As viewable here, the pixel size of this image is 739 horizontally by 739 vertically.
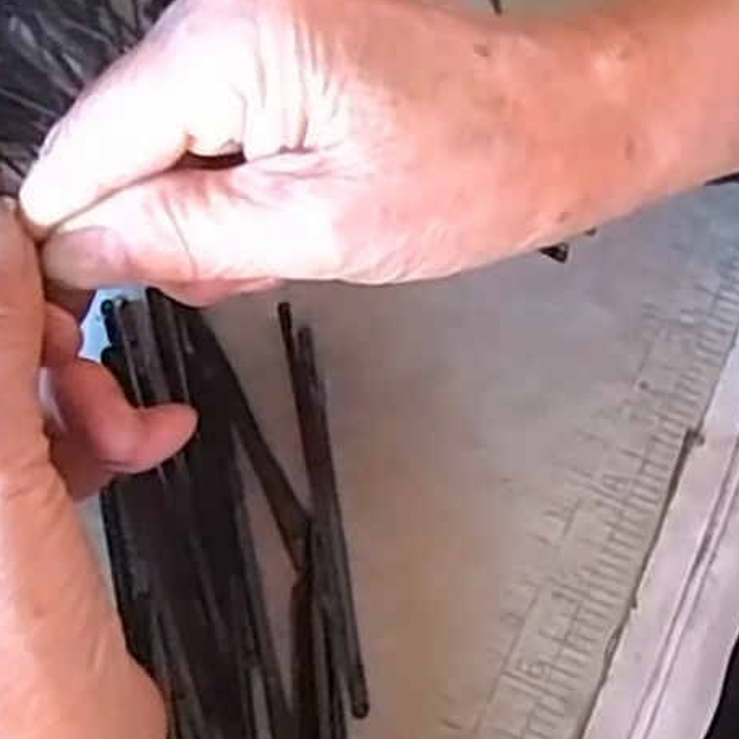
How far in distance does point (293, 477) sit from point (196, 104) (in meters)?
0.103

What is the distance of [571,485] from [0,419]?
0.471ft

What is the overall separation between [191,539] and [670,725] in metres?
0.120

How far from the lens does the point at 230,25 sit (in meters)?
0.205

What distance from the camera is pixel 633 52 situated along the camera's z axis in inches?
9.14

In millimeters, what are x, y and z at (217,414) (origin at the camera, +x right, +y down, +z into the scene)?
(-38, 12, 284)

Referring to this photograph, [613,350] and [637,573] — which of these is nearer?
[637,573]

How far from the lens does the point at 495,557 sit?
0.272 m

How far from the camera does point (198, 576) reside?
0.269m

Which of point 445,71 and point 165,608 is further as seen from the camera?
point 165,608

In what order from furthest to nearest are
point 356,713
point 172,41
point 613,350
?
point 613,350
point 356,713
point 172,41

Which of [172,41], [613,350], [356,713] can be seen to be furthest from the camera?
[613,350]

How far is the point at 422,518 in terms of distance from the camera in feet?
0.912

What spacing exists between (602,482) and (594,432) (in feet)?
0.044

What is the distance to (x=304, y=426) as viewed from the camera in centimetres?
28.8

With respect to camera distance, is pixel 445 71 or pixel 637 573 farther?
pixel 637 573

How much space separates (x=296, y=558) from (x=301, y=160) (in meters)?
0.102

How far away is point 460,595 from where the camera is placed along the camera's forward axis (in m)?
0.268

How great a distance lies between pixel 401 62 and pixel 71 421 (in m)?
0.091

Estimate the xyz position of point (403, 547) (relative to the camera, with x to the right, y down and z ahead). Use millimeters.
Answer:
(8, 44, 275)

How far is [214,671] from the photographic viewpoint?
261 millimetres

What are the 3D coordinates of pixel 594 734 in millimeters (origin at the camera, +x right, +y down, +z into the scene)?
(51, 82, 249)

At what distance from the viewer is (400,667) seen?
0.854 ft
